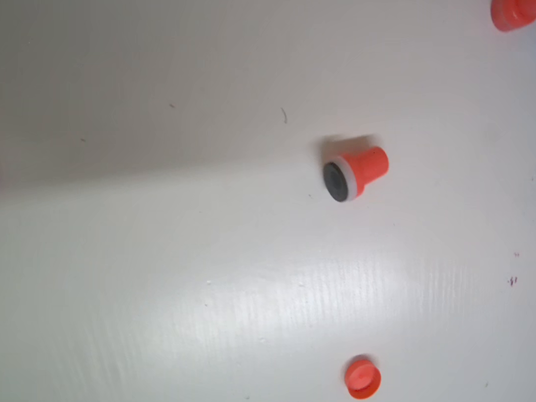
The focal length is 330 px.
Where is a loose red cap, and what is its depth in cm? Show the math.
Location: (363, 379)
Edges: (347, 389), (377, 368)
Apparent size = √((377 - 347)² + (389 - 368)²) = 37 px
Physical size ≈ 2.6 cm
Distance = focal length · physical size / apparent size = 330 · 2.6 / 37 = 23.2 cm
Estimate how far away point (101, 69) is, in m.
0.163
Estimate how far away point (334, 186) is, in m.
0.194
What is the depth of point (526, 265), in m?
0.264
